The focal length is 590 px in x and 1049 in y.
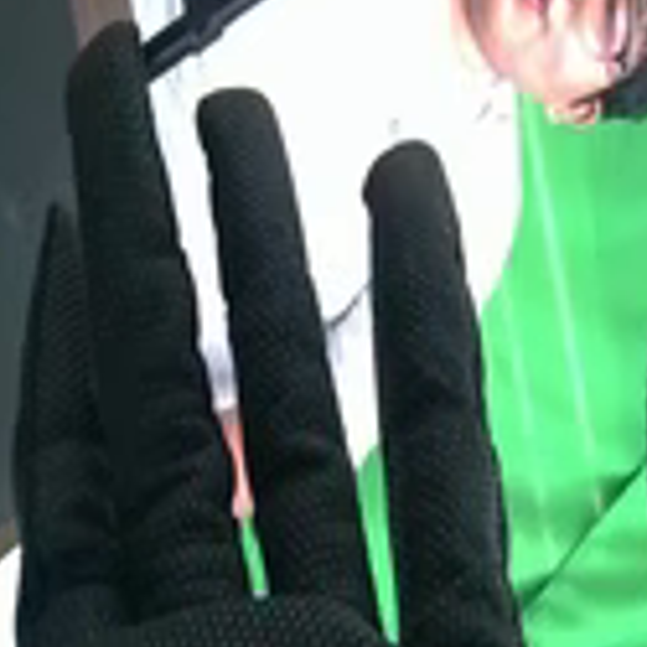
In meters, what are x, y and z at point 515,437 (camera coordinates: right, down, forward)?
(0.413, 0.140, 1.315)

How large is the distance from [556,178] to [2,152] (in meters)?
1.21

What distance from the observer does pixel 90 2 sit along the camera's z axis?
42.4 cm

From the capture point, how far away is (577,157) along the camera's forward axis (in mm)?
1283

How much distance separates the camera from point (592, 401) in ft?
4.27

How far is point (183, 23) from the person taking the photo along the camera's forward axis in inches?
20.13

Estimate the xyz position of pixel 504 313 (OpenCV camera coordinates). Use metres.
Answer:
(0.389, -0.012, 1.309)

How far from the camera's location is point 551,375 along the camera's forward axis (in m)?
1.31

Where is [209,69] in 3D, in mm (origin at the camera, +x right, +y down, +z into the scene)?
(-123, -154, 623)

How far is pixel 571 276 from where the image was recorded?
1296 mm

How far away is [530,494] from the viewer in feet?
4.32

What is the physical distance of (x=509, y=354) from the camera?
1.31 m

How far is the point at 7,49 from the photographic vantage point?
30.3 cm
